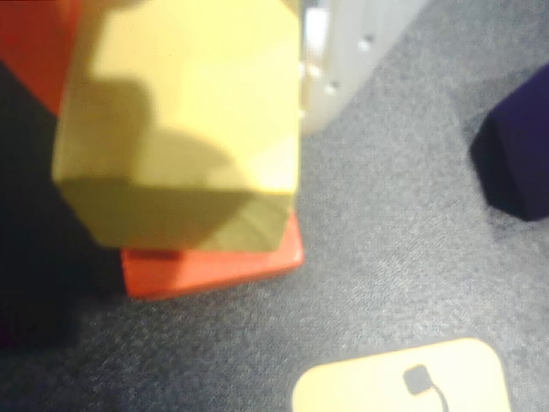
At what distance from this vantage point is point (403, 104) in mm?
45

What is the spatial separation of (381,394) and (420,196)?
15 mm

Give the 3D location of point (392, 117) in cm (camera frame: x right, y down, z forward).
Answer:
(0.8, -0.7, 4.5)

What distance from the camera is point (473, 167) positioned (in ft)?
0.14

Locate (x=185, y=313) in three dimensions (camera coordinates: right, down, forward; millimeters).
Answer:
(-7, 8, 38)

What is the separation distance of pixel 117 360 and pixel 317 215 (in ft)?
0.06

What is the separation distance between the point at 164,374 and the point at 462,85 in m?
0.03

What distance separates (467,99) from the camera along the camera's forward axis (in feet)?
0.15

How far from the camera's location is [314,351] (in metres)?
0.04

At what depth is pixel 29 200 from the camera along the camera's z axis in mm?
40

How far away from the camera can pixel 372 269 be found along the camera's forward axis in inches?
1.59

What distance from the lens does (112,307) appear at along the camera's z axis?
1.50 inches

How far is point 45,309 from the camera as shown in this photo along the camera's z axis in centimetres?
3.7

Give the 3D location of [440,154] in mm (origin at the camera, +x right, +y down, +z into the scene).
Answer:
(12, -4, 44)

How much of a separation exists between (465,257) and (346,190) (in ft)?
0.03

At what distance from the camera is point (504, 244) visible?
0.04 meters
